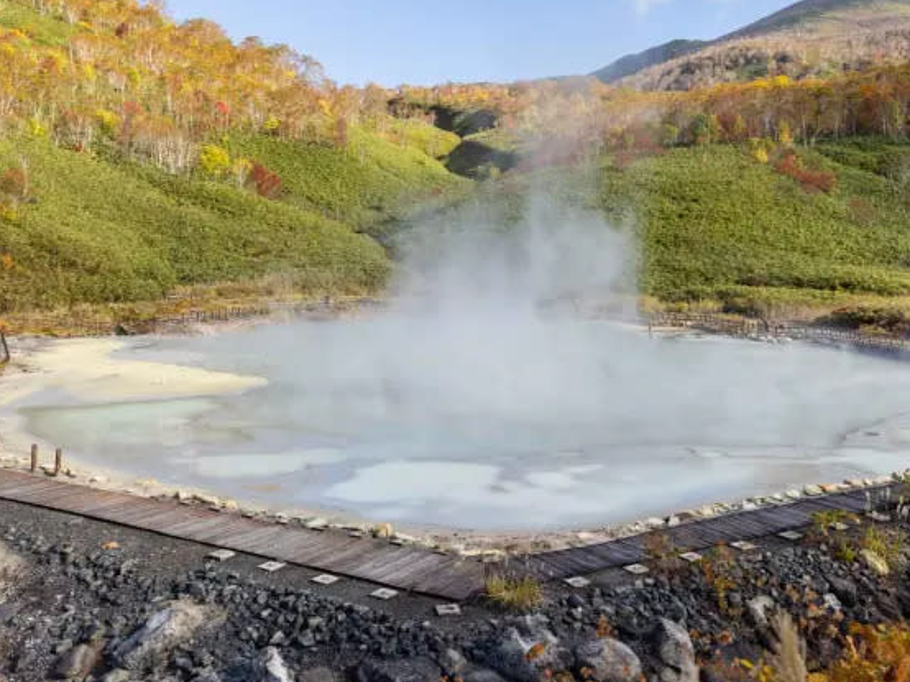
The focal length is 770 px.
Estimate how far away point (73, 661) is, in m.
5.219
